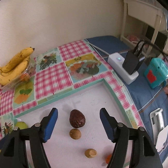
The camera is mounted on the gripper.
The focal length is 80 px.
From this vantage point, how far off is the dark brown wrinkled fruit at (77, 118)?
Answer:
152 mm
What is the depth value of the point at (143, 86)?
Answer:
212 mm
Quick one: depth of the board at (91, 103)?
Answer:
194 mm
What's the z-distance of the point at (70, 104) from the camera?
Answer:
195 mm
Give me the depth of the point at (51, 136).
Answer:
155 mm
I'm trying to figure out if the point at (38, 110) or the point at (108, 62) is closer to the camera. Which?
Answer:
the point at (38, 110)
